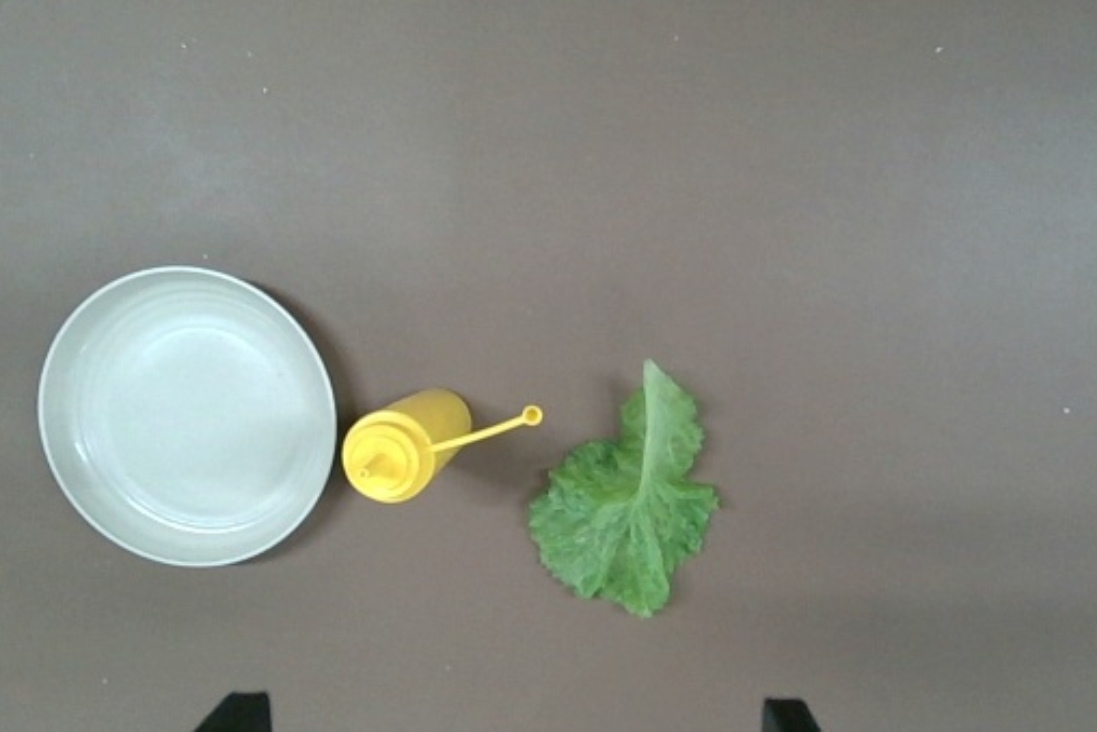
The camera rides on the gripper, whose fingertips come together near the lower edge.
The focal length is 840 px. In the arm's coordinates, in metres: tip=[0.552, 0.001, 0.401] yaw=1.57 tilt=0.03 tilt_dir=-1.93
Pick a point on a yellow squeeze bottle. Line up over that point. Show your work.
Yellow squeeze bottle: pixel (398, 448)
Going straight down, the gripper lands at: (576, 440)
Offset right in the image: about -0.084 m
Offset up in the image: about 0.018 m
Image right, in the arm's axes = (cos(yaw), sin(yaw)) = (cos(1.57), sin(1.57)) = (0.001, 1.000)
Image up, in the arm's axes = (-sin(yaw), cos(yaw)) = (-1.000, 0.001)
Move = offset right * image right + offset up * image up = -0.084 * (0.001, 1.000) + 0.018 * (-1.000, 0.001) = (-0.018, -0.084) m
Goal = tip + move = (0.552, 0.001) + (-0.018, -0.084) = (0.534, -0.083) m
Length of the move = sqrt((-0.018)^2 + (-0.084)^2) = 0.086 m
Lined up already (within 0.02 m)? 0.086 >= 0.02, so no
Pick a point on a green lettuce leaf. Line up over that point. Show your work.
Green lettuce leaf: pixel (620, 517)
Going straight down, the gripper lands at: (576, 440)
Offset right in the image: about 0.029 m
Offset up in the image: about -0.047 m
Image right, in the arm's axes = (cos(yaw), sin(yaw)) = (cos(1.57), sin(1.57)) = (0.001, 1.000)
Image up, in the arm's axes = (-sin(yaw), cos(yaw)) = (-1.000, 0.001)
Move = offset right * image right + offset up * image up = 0.029 * (0.001, 1.000) + (-0.047) * (-1.000, 0.001) = (0.047, 0.029) m
Goal = tip + move = (0.552, 0.001) + (0.047, 0.029) = (0.599, 0.030) m
Length of the move = sqrt(0.047^2 + 0.029^2) = 0.055 m
Lined up already (within 0.02 m)? 0.055 >= 0.02, so no
